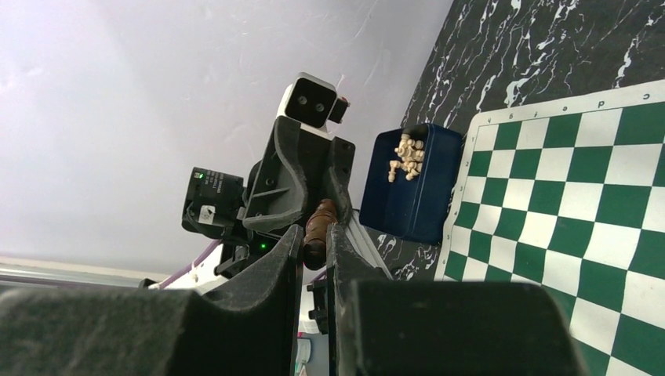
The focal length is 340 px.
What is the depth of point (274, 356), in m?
0.071
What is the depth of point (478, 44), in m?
0.530
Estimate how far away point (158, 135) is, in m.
0.668
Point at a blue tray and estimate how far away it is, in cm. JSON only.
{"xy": [416, 211], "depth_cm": 50.1}
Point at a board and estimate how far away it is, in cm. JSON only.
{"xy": [555, 225], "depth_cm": 35.2}
